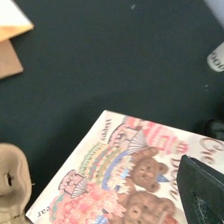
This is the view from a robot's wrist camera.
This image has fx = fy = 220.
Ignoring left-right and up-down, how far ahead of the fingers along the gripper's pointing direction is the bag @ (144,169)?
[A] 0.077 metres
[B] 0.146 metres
[B]
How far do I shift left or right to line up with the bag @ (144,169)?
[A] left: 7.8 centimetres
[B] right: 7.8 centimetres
[B]
